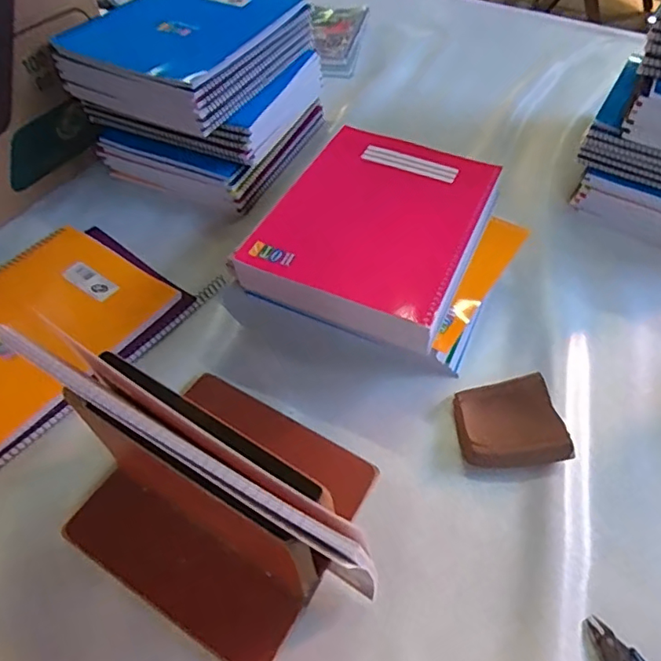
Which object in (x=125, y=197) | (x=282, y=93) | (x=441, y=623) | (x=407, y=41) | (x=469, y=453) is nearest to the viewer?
(x=441, y=623)

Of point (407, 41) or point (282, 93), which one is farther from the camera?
point (407, 41)

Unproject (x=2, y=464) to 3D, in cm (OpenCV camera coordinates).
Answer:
(-29.9, 12.1, 51.7)

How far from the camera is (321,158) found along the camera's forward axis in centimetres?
60.5

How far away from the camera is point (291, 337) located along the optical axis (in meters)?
0.590

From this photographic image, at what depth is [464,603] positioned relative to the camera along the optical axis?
42.2 centimetres

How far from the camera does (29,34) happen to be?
64.6 centimetres

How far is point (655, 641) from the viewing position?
398mm

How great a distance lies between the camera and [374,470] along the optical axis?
472 mm

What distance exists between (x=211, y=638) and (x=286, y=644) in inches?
2.26

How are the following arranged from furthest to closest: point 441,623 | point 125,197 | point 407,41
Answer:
point 407,41 → point 125,197 → point 441,623

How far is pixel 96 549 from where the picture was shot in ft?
1.523

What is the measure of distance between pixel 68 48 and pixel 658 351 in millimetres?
795

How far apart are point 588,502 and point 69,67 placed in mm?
753

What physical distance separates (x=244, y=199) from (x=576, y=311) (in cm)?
44.1

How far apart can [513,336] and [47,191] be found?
638 mm

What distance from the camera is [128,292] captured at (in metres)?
0.629

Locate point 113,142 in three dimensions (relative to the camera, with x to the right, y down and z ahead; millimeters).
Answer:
(-302, -264, 742)

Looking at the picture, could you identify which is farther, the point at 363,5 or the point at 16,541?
the point at 363,5

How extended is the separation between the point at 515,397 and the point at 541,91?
0.703 meters

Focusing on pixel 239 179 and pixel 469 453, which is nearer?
pixel 469 453

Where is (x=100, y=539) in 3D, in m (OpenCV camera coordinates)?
(-0.188, 0.171, 0.465)

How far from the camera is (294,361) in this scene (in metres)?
0.576
